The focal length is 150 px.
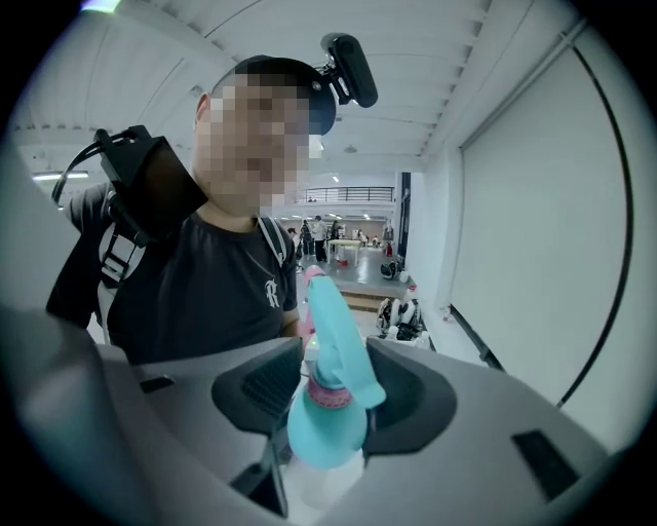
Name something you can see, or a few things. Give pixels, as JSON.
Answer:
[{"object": "pink collar", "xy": [329, 396]}]

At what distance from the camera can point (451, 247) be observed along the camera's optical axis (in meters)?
1.75

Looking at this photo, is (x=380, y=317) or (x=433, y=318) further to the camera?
(x=380, y=317)

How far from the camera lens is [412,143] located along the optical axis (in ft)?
6.66

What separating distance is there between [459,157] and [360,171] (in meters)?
1.88

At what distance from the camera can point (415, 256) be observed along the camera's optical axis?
321.9 cm

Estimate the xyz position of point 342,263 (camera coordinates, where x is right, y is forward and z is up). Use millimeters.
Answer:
(330, 5345, -23)

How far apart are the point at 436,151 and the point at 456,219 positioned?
3.792 feet

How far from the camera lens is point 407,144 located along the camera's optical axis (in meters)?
2.09

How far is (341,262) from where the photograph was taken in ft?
17.62

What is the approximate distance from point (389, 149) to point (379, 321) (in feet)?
9.87

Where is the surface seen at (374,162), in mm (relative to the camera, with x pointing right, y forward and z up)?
(831, 2745, 2016)

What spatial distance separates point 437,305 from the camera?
1.95m

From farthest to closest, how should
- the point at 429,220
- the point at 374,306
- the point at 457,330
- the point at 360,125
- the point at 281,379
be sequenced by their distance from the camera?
the point at 374,306
the point at 429,220
the point at 360,125
the point at 457,330
the point at 281,379

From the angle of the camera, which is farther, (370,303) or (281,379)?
(370,303)

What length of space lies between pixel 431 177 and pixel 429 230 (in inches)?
36.45

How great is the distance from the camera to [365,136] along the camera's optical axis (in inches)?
79.95

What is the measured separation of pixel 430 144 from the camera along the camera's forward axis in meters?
1.80
